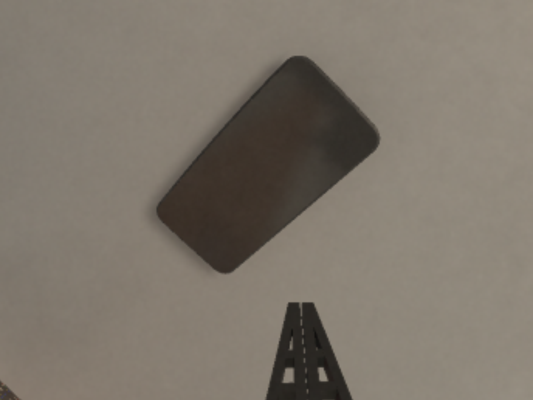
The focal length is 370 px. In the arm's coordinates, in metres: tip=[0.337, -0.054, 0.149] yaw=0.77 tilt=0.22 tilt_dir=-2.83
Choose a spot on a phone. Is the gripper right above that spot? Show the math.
Phone: at (268, 165)
Going straight down, the gripper lands at: (322, 196)
Gap right in the picture ≈ -0.034 m
Gap up in the picture ≈ 0.021 m
Picture right, in the arm's axes = (cos(yaw), sin(yaw)) = (cos(0.77), sin(0.77)) = (0.718, 0.696)
Picture up, in the arm's axes = (-sin(yaw), cos(yaw)) = (-0.696, 0.718)
Move = gap right · picture right + gap up · picture up = -0.034 · (0.718, 0.696) + 0.021 · (-0.696, 0.718) = (-0.039, -0.009) m
Target = tip + move = (0.337, -0.054) + (-0.039, -0.009) = (0.298, -0.063) m
Distance to move = √((-0.039)² + (-0.009)²) = 0.040 m
Lined up (within 0.02 m)? 0.040 ≥ 0.02, so no
